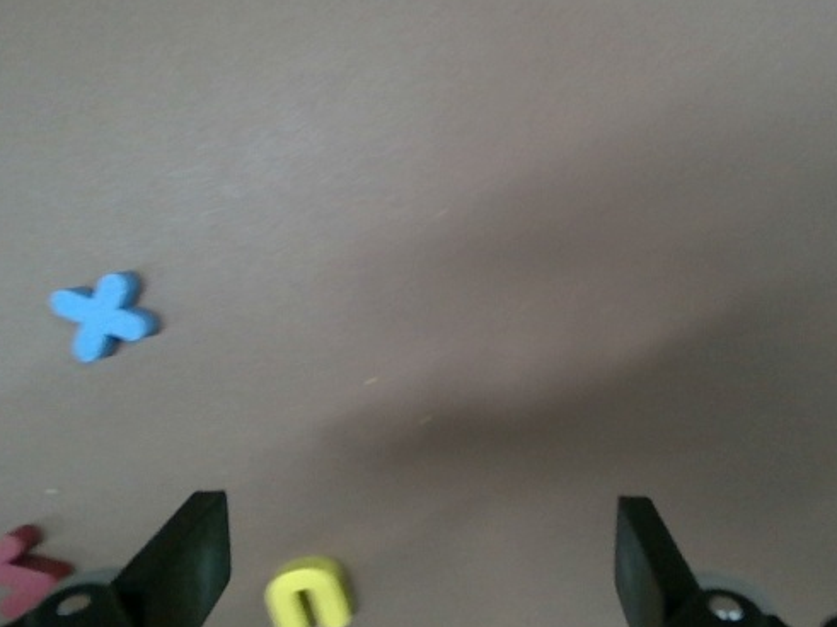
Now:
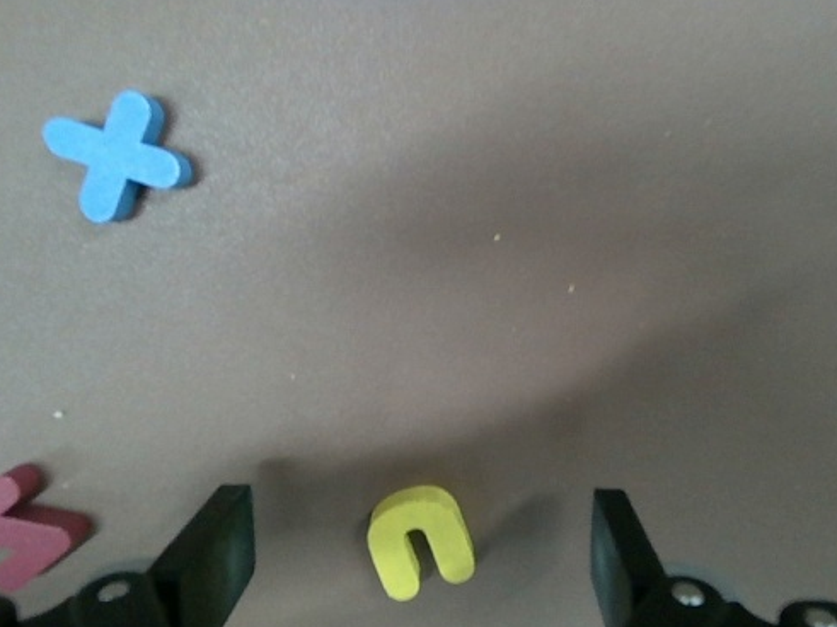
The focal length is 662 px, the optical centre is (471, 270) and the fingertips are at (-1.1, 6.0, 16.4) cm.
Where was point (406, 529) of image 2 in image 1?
[297, 589]
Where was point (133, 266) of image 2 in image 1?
[111, 390]
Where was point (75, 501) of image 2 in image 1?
[63, 553]
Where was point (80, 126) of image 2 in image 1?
[77, 296]
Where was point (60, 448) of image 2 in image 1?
[52, 514]
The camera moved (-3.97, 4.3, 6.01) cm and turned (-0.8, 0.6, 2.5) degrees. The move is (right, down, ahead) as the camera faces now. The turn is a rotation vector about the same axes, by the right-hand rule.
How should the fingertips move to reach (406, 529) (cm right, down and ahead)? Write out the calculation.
Match in image 1: (297, 589)
Lens distortion: small
With the camera's turn undone = (297, 589) rotated by (0.8, -0.6, -2.5) degrees = (305, 586)
Disparity in x = 305 - 406 = -101 px
Pixels from centre = 305 - 471 = -166 px
Depth = (focal length · move right - pixels from centre · move ahead) / disparity = (662 · (-3.97) - (-166) · 6.01) / (-101) = (-2628.14 - (-997.66)) / (-101) = -1630.48 / (-101) = 16.1 cm
Right of the camera = (x - centre x) · depth / focal length = (406 - 471) · 16.1 / 662 = -1.6 cm
Down from the camera = (y - centre y) · depth / focal length = (529 - 270) · 16.1 / 662 = 6.3 cm
From the fingertips = (right, down, depth) - fingertips = (-1.6, 6.3, 16.1) - (-1.1, 6.0, 16.4) = (-0.5, 0.3, -0.3) cm
If I closed now, would that point be between the fingertips? yes
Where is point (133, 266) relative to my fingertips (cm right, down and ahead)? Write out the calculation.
Match in image 1: (111, 390)
Lens distortion: small
With the camera's turn undone = (111, 390) rotated by (0.8, -0.6, -2.5) degrees = (108, 397)
Disparity in y = 397 - 266 = 131 px
Pixels from centre = 397 - 270 = 127 px
Depth = (focal length · move down - pixels from centre · move ahead) / disparity = (662 · 4.3 - 127 · 6.01) / 131 = (2846.6 - 763.27) / 131 = 2083.33 / 131 = 15.9 cm
Right of the camera = (x - centre x) · depth / focal length = (133 - 471) · 15.9 / 662 = -8.1 cm
Down from the camera = (y - centre y) · depth / focal length = (266 - 270) · 15.9 / 662 = -0.1 cm
From the fingertips = (right, down, depth) - fingertips = (-8.1, -0.1, 15.9) - (-1.1, 6.0, 16.4) = (-7.0, -6.1, -0.5) cm
If I closed now, would that point be between the fingertips? no
